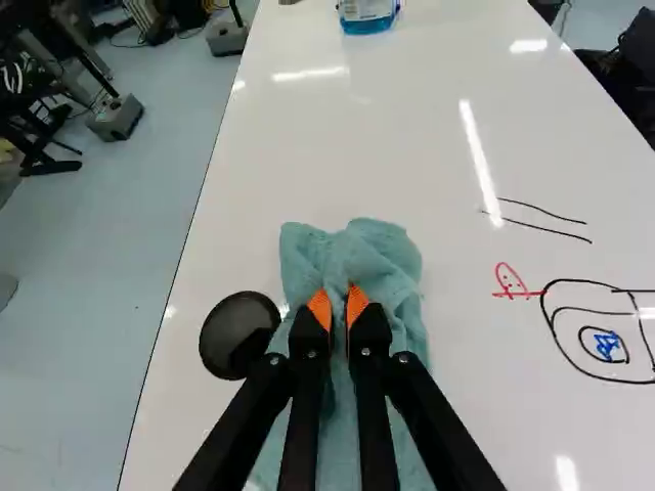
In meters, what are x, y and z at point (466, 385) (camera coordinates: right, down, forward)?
(0.110, 0.110, 0.207)

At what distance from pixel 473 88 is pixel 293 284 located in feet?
1.37

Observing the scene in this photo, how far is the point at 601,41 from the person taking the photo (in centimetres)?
164.8

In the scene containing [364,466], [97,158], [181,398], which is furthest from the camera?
[97,158]

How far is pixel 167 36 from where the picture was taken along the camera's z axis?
2.47 meters

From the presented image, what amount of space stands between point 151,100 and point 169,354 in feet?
8.49

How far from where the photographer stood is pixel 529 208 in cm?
27.3

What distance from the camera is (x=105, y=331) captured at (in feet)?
3.66

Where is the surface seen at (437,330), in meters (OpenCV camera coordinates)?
(0.094, 0.070, 0.229)

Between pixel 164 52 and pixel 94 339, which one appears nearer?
pixel 94 339

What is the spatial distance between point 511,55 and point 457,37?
0.349ft

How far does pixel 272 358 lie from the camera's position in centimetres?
12.3

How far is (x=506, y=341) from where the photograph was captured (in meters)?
0.22

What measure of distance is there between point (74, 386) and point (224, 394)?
1384 mm

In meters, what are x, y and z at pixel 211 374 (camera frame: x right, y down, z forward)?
(-0.122, 0.115, 0.234)

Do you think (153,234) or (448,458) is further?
(153,234)

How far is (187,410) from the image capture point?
0.725 feet

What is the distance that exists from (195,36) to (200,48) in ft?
1.08

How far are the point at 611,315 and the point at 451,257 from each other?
146 millimetres

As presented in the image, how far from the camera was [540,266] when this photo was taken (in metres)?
0.24

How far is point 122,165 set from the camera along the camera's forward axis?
164.5cm

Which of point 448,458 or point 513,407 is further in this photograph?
point 513,407

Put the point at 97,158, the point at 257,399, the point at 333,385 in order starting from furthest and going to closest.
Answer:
the point at 97,158
the point at 333,385
the point at 257,399
